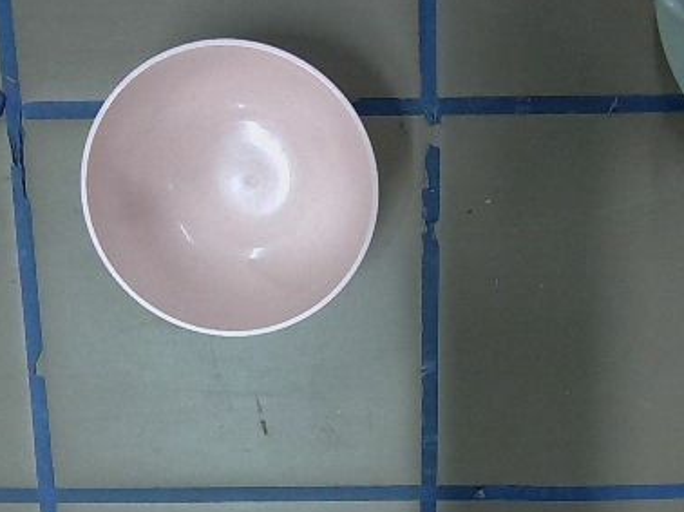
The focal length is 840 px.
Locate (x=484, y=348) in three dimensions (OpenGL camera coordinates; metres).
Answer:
(0.086, -0.056, -0.503)

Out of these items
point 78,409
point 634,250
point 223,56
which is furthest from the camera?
point 78,409

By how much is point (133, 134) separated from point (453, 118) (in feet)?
0.58

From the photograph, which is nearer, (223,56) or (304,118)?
(223,56)

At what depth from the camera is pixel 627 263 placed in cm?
49.1

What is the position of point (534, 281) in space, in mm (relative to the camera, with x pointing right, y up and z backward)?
(115, -15, -495)

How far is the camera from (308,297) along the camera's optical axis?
1.449ft

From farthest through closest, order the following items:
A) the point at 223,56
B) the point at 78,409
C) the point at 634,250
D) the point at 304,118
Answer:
the point at 78,409
the point at 634,250
the point at 304,118
the point at 223,56

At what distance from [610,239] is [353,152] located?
168 mm

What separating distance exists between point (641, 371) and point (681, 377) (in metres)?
0.03

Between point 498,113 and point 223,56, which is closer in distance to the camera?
point 223,56

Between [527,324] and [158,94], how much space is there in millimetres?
248

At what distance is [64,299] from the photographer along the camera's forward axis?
1.675 ft

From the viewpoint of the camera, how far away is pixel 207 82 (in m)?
0.45

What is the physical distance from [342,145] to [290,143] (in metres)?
0.05

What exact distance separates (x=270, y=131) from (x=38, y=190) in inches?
5.64

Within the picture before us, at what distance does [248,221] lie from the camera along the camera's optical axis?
1.594 feet

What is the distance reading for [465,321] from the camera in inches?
19.73

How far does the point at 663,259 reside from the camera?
0.49 metres

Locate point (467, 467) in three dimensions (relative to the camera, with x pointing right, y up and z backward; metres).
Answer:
(0.078, -0.132, -0.517)

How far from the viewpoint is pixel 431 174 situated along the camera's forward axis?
0.49 metres

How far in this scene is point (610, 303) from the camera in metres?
0.49

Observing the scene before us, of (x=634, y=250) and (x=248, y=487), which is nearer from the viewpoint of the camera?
(x=634, y=250)
